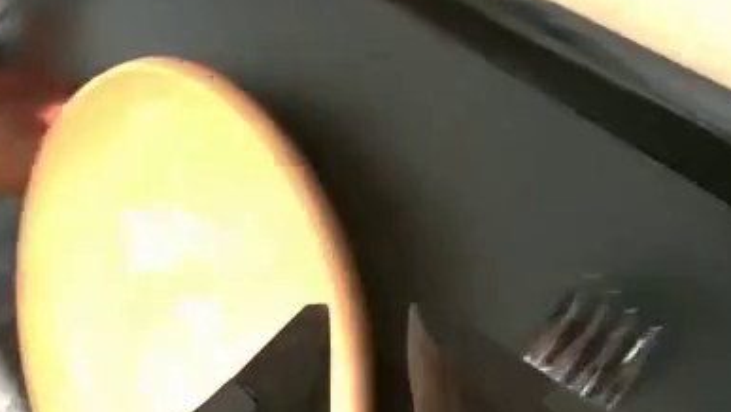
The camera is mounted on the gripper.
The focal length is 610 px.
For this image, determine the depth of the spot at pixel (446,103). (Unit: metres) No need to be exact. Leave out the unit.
0.19
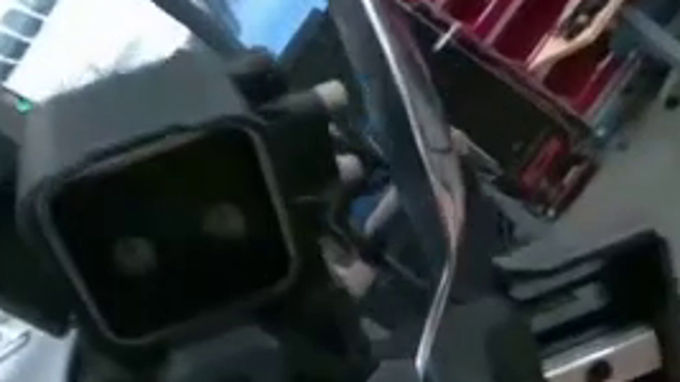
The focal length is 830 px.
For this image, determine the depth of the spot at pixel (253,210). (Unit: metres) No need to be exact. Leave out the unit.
0.16
